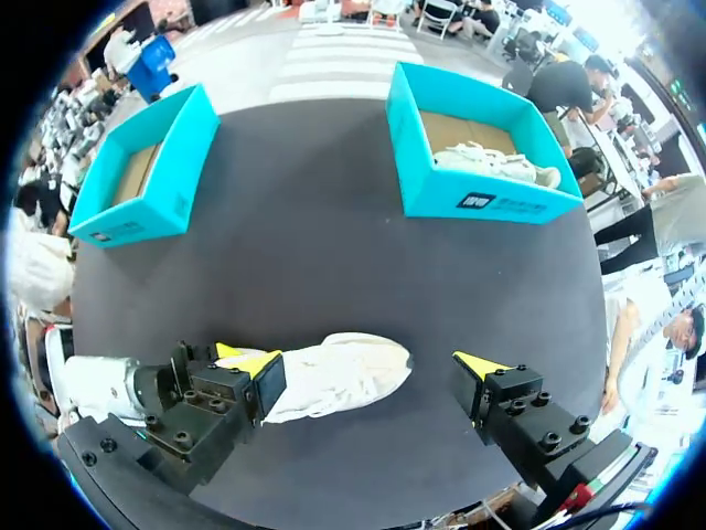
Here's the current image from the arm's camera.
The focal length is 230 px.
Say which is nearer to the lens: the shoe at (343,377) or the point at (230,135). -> shoe at (343,377)
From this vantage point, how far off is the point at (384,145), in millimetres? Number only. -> 418
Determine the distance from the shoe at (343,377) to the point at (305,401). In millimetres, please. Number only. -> 56
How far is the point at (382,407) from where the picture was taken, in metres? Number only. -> 0.319
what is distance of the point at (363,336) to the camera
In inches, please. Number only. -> 12.5
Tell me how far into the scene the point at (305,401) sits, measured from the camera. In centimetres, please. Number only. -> 23.3
